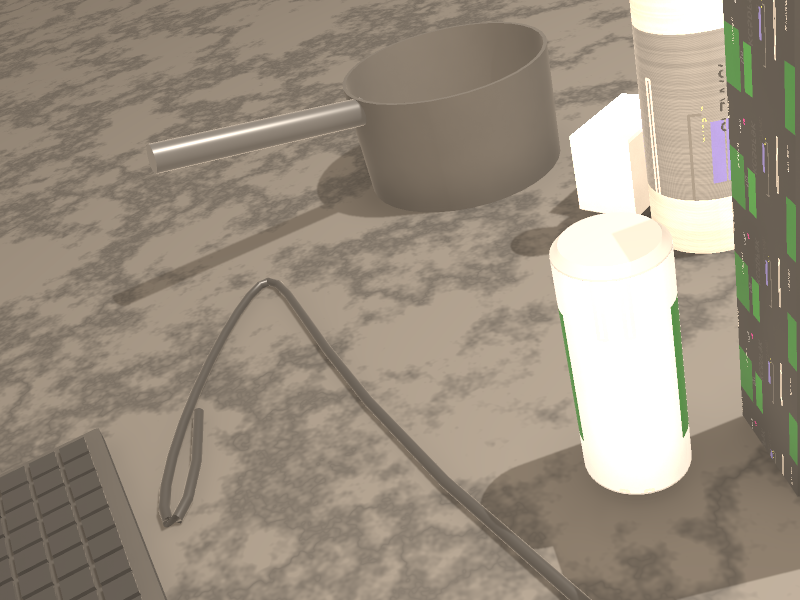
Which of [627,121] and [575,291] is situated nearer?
[575,291]

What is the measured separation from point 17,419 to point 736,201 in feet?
1.603

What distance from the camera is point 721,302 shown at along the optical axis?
1.883 ft

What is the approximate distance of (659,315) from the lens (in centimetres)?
40.5

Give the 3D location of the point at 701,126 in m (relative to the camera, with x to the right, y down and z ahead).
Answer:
(0.183, -0.105, 0.572)

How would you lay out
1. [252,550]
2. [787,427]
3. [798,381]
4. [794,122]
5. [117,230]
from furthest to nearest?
[117,230], [252,550], [787,427], [798,381], [794,122]

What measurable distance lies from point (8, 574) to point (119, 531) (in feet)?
0.195

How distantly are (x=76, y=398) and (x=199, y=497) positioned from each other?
6.53 inches

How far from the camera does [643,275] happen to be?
39.1 cm

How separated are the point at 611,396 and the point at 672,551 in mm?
77

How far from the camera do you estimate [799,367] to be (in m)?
0.397

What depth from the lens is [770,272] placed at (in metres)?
0.399

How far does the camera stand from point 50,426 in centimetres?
63.1

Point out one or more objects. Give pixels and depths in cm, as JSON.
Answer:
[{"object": "block", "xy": [612, 159], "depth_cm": 66.0}]

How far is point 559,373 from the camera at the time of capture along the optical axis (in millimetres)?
554

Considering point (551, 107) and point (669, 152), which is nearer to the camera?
point (669, 152)

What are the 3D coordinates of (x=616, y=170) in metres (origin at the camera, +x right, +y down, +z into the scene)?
(0.153, -0.091, 0.663)

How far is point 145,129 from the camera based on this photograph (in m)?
1.096
